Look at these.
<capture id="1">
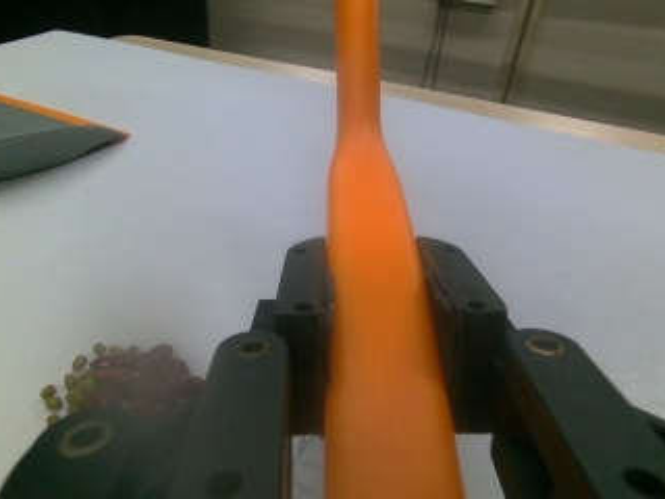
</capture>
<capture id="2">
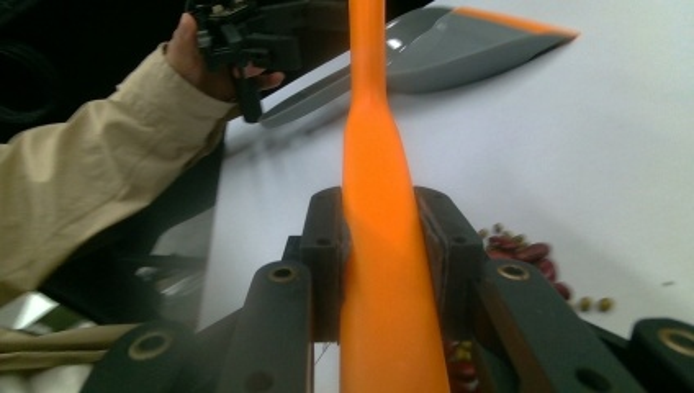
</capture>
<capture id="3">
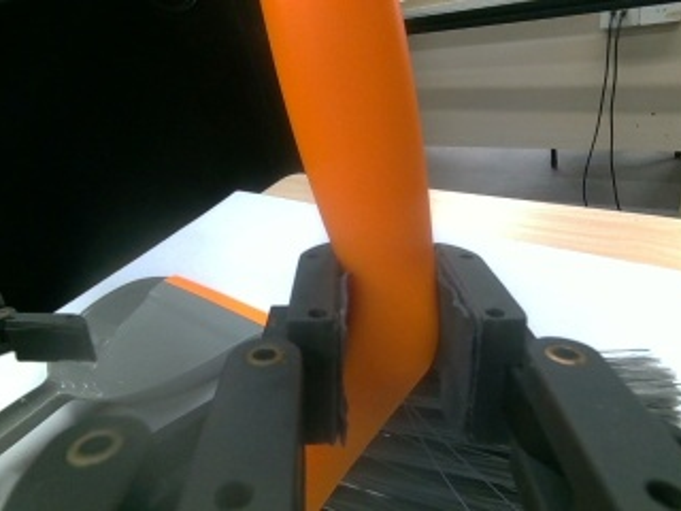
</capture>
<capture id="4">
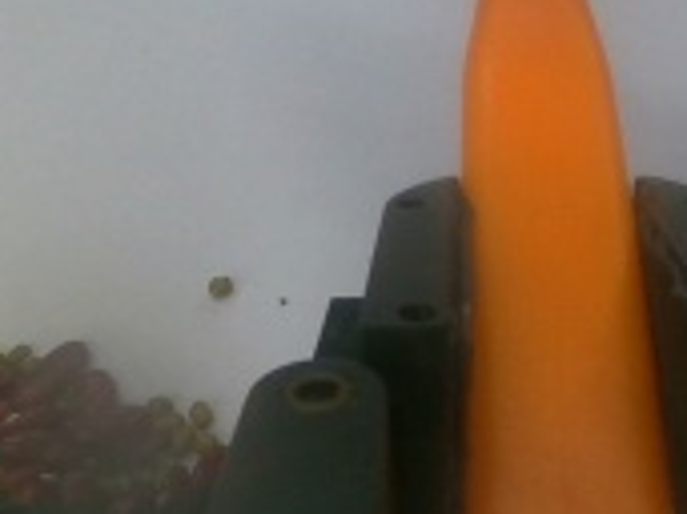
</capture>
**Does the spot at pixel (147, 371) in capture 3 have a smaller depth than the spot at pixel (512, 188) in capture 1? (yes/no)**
No.

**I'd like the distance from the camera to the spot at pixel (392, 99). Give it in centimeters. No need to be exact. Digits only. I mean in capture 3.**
8

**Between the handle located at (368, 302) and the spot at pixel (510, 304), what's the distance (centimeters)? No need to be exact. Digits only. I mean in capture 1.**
13

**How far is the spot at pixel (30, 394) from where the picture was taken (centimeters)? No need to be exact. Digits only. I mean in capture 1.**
15

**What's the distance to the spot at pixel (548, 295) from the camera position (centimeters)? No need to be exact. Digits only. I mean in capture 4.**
9

